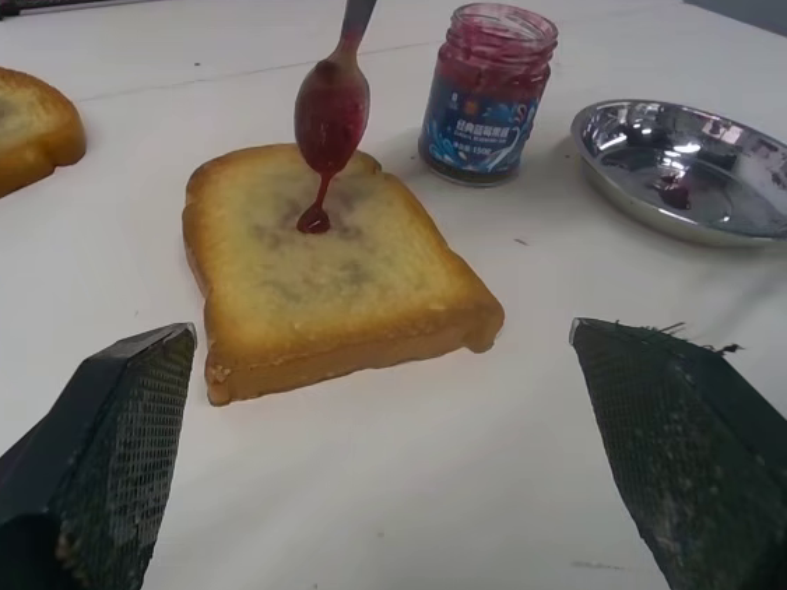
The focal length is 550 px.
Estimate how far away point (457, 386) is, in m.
0.205
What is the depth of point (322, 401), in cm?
19.4
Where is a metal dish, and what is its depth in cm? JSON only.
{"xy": [682, 168], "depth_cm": 33.9}
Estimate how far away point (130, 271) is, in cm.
23.1
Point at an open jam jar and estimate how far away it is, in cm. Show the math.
Position in the image: (489, 91)
Edges: (455, 179), (513, 6)
Apparent size = sqrt((513 - 455)**2 + (179 - 6)**2) = 182 px
True size ~ 9.4 cm
Distance from the camera = focal length * true size / apparent size = 550 * 9.4 / 182 = 28.4 cm
